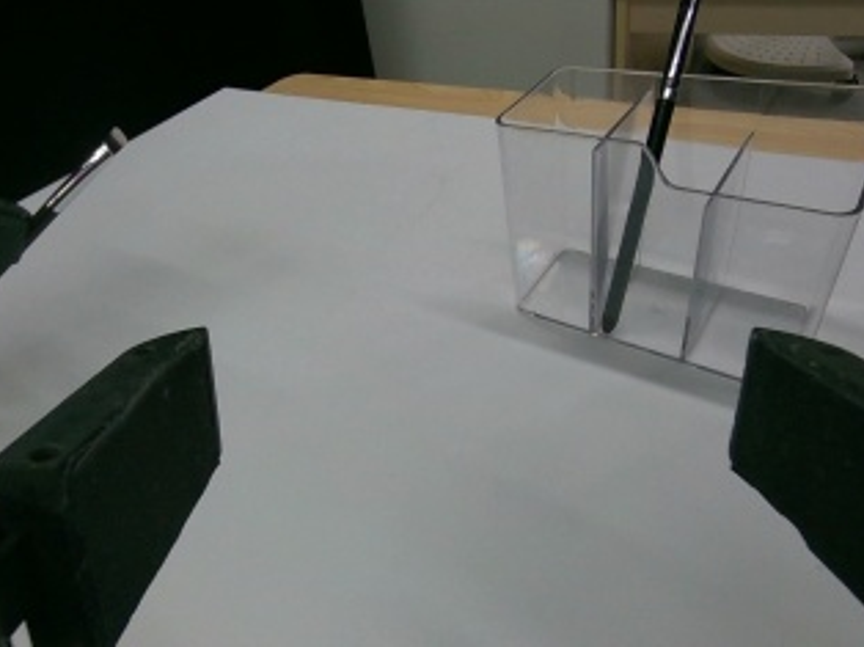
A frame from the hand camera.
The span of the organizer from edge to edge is 5 inches.
